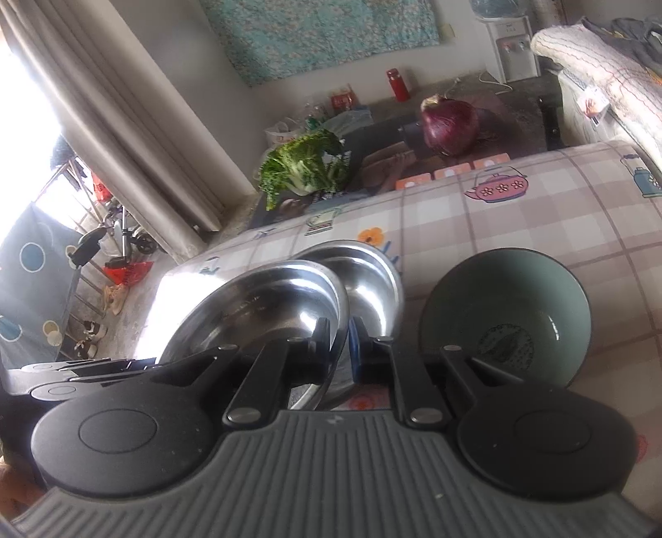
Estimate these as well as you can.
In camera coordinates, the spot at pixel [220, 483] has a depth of 4 cm.
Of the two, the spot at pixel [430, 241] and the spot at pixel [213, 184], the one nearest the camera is the spot at pixel [430, 241].
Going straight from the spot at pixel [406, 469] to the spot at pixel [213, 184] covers 187 cm.
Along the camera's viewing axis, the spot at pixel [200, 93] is 141 cm out.
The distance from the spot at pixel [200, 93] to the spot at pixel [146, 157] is 45 cm.
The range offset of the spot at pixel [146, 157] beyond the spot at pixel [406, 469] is 125 cm.
